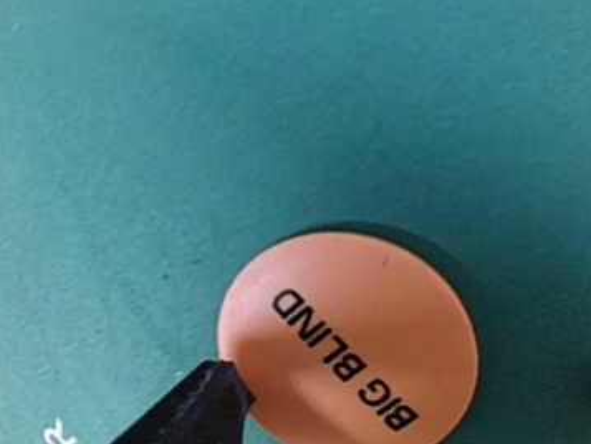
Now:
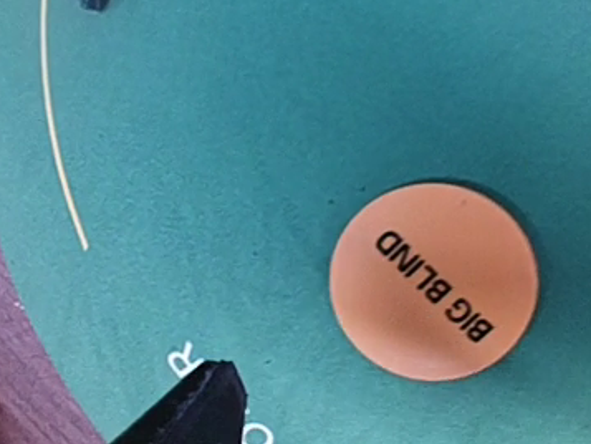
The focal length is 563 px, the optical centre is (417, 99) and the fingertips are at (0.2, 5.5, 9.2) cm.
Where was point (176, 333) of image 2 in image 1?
[45, 410]
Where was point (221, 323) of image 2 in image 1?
[83, 404]
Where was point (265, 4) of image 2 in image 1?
[76, 38]
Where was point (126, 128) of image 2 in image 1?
out of view
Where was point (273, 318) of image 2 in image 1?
[132, 402]
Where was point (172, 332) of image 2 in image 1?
[42, 408]
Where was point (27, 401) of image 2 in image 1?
out of view
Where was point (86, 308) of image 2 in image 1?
out of view
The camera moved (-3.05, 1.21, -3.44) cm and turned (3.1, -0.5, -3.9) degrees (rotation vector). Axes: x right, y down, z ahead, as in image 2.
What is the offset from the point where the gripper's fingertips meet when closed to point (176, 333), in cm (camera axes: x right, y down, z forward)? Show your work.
Match in image 1: (45, 410)
Lens distortion: too large to triangulate
Estimated depth ≈ 13.4 cm
Right of the camera ≈ -6.5 cm
Down from the camera ≈ 6.4 cm
Offset = (right, down, depth) − fingertips = (-6.5, 6.4, 13.4) − (0.2, 5.5, 9.2) = (-6.7, 0.9, 4.2) cm
Between the fingers? no
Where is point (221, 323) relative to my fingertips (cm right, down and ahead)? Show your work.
Match in image 1: (83, 404)
Lens distortion: too large to triangulate
Estimated depth ≈ 13.3 cm
Right of the camera ≈ -5.1 cm
Down from the camera ≈ 5.9 cm
Offset = (right, down, depth) − fingertips = (-5.1, 5.9, 13.3) − (0.2, 5.5, 9.2) = (-5.3, 0.4, 4.1) cm
Between the fingers? no
